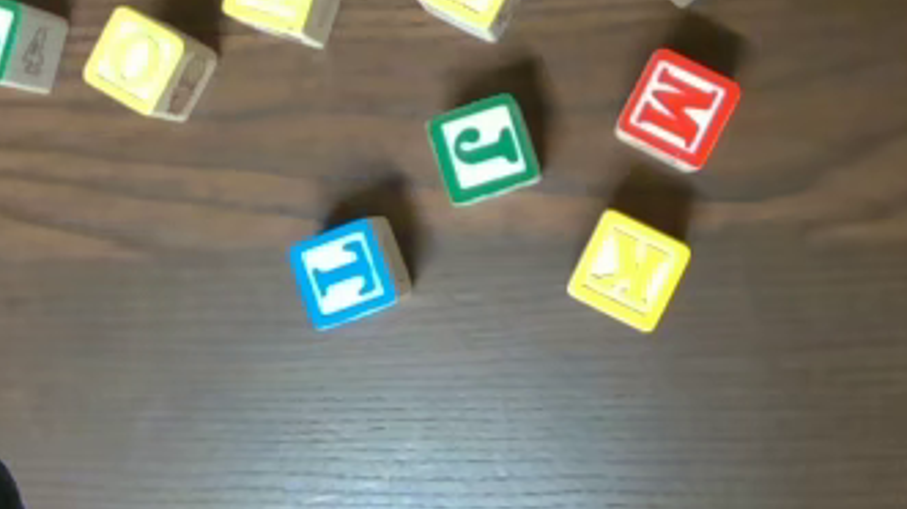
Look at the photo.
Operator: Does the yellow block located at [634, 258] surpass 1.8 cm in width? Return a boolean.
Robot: true
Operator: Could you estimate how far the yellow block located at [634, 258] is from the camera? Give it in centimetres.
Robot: Around 28.3 cm.
